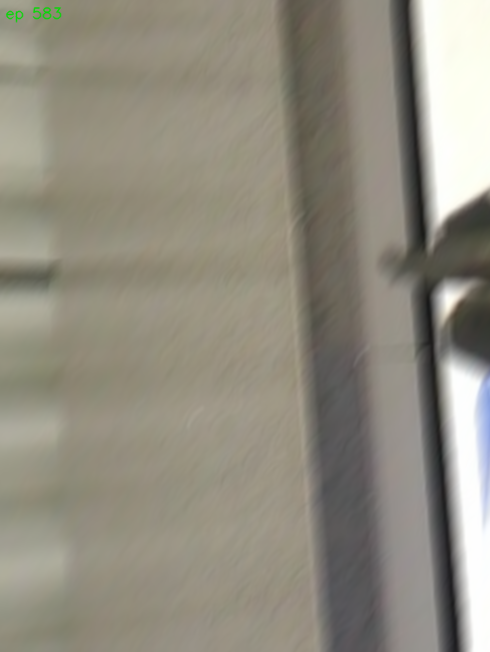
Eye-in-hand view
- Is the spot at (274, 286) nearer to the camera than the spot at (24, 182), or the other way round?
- The closer one is the spot at (274, 286).
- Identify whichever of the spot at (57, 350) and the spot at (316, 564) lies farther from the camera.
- It's the spot at (57, 350).
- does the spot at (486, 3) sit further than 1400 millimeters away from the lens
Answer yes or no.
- No.
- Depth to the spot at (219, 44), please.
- 705 millimeters.
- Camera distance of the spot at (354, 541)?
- I'd say 607 millimeters.
